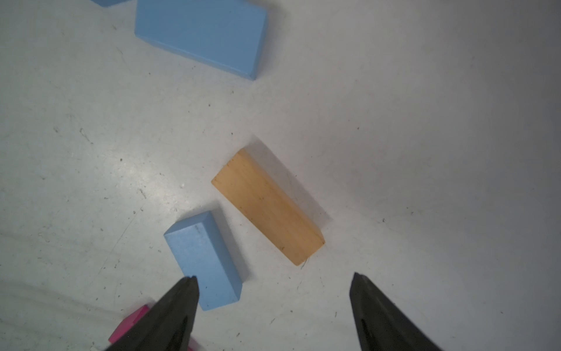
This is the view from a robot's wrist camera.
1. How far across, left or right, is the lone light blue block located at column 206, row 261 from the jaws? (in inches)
Should be 1.8 in to the left.
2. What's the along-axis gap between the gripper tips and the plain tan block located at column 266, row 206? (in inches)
1.3 in ahead.
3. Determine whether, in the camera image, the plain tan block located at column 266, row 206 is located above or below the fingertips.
In the camera image, the plain tan block located at column 266, row 206 is above the fingertips.
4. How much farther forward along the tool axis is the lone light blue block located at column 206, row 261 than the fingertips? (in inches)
It's 1.1 in.
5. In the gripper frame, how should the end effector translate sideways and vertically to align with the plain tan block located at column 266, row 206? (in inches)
You'd move 0.2 in to the left and 0.8 in up.
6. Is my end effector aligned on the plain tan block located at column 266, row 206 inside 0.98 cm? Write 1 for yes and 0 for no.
0
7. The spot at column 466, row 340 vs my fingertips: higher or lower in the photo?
The spot at column 466, row 340 is lower in the photo.
